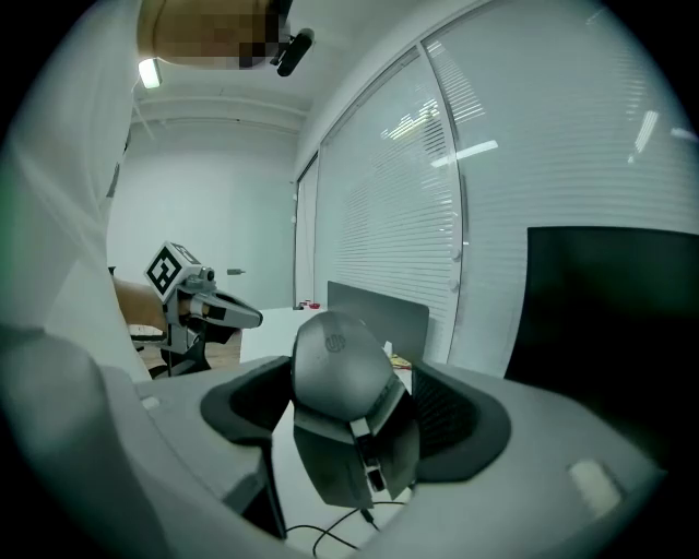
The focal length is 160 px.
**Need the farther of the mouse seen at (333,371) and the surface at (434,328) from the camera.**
Measured from the camera, the farther of the mouse seen at (333,371) and the surface at (434,328) is the surface at (434,328).

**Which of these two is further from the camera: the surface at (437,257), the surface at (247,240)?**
Of the surface at (437,257) and the surface at (247,240), the camera is farther from the surface at (247,240).

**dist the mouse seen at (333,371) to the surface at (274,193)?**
The vector from the mouse seen at (333,371) to the surface at (274,193) has a length of 2.72 meters.

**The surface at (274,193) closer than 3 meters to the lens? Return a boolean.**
true

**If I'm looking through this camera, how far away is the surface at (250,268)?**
By my estimate, the surface at (250,268) is 2.11 meters from the camera.

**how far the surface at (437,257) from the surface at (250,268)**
Measured in 3D, the distance from the surface at (437,257) to the surface at (250,268) is 2.33 meters.

